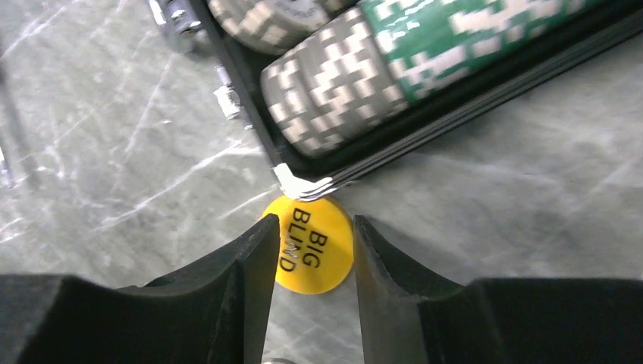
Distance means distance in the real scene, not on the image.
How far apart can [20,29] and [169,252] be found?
17.6 cm

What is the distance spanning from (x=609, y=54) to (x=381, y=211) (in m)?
0.10

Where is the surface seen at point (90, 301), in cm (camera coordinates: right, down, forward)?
(-2.6, 1.3, 3.6)

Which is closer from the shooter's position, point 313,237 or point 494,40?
point 494,40

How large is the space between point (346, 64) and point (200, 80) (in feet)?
0.34

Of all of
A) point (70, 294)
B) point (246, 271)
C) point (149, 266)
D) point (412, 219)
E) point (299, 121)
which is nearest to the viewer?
point (70, 294)

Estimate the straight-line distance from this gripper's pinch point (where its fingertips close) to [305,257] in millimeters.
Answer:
22

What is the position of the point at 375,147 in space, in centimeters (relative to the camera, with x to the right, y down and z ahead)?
(1.7, -1.1, 11.4)

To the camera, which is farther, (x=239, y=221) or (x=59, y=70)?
(x=59, y=70)

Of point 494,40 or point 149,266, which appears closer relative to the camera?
point 494,40

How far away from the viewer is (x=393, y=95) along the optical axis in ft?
0.34

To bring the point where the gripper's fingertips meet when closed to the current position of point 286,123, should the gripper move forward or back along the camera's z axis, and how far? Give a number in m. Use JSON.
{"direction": "back", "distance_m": 0.039}

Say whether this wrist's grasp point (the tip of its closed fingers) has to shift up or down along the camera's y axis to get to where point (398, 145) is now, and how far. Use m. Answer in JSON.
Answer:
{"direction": "up", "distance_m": 0.030}

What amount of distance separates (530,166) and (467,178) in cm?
2.4

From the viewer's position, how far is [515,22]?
0.09 m

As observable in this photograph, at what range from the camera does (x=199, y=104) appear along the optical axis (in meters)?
0.17

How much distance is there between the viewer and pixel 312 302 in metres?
0.17

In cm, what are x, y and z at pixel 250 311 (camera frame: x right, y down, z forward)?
(-2.2, 3.7, 9.3)

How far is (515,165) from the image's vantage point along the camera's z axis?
5.18 inches

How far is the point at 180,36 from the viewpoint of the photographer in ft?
0.52

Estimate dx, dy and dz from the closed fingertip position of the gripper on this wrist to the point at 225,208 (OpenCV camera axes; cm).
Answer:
(-4.9, -0.4, 2.6)

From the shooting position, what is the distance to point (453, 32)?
9.3 centimetres

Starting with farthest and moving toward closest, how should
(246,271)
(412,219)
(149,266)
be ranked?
(149,266), (412,219), (246,271)

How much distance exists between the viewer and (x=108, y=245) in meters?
0.20

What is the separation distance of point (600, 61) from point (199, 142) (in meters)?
0.18

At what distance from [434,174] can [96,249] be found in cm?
21.0

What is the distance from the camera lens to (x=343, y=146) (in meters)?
0.12
